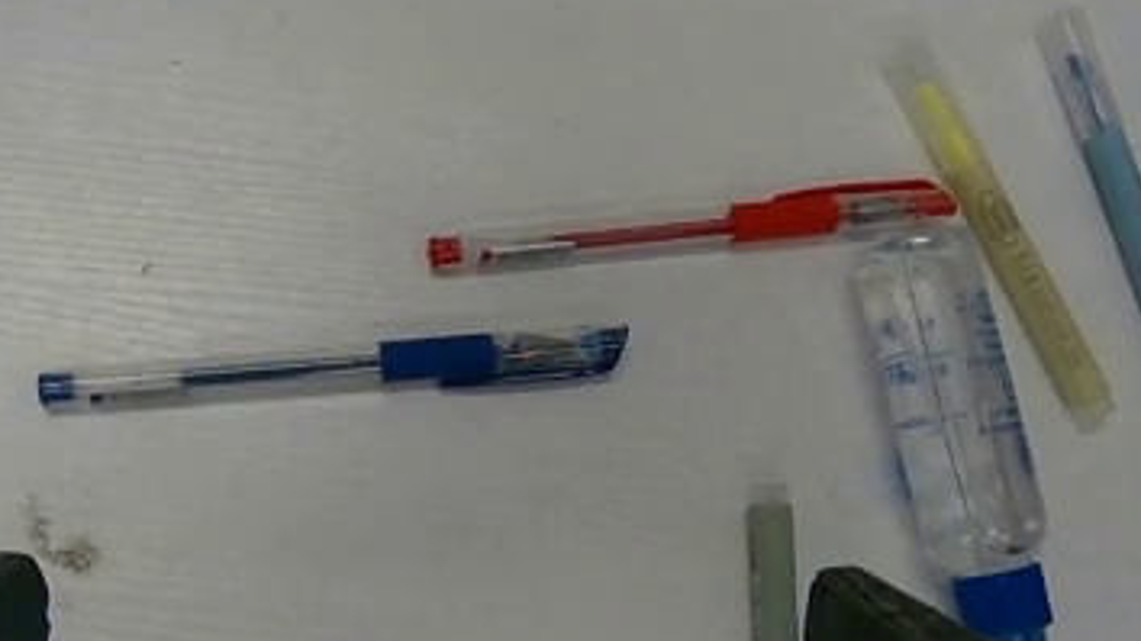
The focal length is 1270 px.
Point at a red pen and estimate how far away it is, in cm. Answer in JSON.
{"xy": [858, 204], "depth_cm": 34.7}
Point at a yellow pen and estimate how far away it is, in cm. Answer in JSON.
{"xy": [916, 82], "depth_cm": 36.3}
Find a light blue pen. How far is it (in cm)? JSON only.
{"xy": [1068, 37], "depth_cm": 37.4}
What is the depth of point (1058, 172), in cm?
36.6
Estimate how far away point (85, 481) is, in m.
0.31
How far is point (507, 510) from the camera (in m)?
0.33
